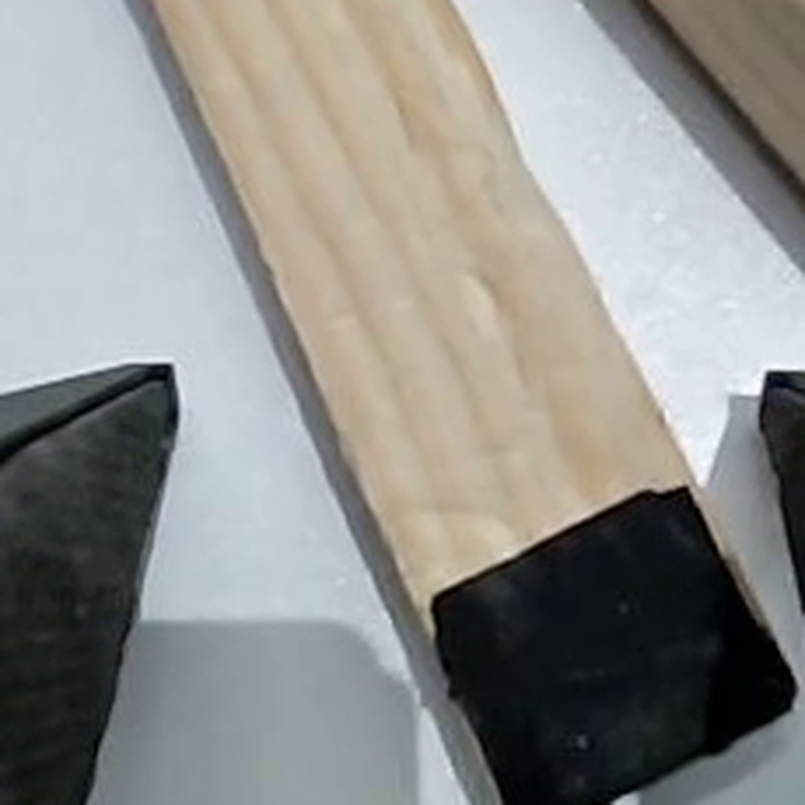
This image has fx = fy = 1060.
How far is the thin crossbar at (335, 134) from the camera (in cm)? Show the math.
True span ≈ 2.7 cm
Edges: (227, 185), (484, 64)
Apparent span = √((484 - 227)² + (185 - 64)²) = 284 px
Distance = focal length × true span / apparent span = 1060 × 2.7 / 284 = 10.1 cm
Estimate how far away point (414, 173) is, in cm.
9.9
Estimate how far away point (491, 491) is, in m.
0.09
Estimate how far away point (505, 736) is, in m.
0.09
